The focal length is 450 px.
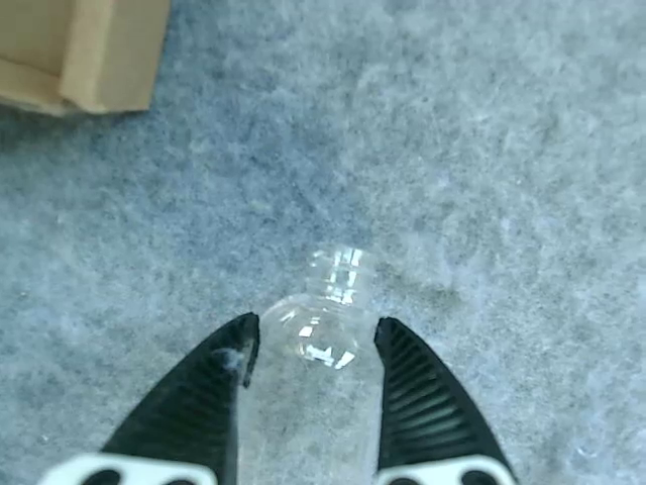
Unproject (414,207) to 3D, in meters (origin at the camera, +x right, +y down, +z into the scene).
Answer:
(0.023, -0.010, 0.133)

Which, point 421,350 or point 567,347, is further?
point 567,347

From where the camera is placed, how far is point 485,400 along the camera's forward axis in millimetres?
155

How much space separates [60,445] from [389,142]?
14.4 cm

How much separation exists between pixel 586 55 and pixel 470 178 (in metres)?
0.045

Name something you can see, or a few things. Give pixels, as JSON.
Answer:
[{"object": "clear bottle", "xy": [333, 284]}]

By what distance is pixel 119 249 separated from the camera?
0.431 feet

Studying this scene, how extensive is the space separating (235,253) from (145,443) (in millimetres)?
64

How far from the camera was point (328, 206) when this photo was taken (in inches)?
5.17

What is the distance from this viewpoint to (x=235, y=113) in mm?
122

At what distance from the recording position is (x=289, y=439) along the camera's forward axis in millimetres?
155

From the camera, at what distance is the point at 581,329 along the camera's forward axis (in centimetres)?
14.9

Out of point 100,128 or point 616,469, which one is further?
point 616,469

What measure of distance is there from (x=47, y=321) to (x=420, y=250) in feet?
0.373

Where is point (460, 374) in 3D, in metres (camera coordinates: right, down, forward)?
(0.042, 0.044, 0.151)

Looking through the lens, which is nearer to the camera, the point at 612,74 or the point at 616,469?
the point at 612,74

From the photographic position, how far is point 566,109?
5.04 inches

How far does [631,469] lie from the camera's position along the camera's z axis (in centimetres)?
16.5
